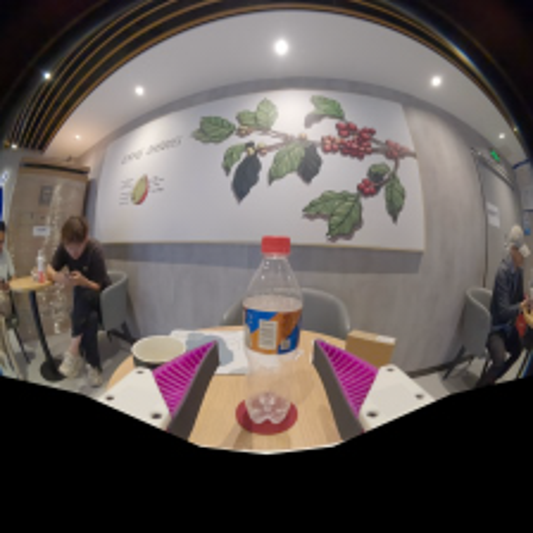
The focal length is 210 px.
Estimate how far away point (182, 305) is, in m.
1.56
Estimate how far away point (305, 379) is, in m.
0.35
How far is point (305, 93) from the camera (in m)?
1.13
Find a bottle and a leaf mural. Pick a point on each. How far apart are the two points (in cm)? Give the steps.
Bottle: at (272, 301), depth ≈ 19.3 cm
Leaf mural: at (289, 158), depth ≈ 122.1 cm
Offset in the image plane ≈ 74.4 cm
Depth offset = 122.1 − 19.3 = 102.8 cm
Total distance = √(offset in the image plane² + depth offset²) = √(74.4² + 102.8²) = 126.9 cm
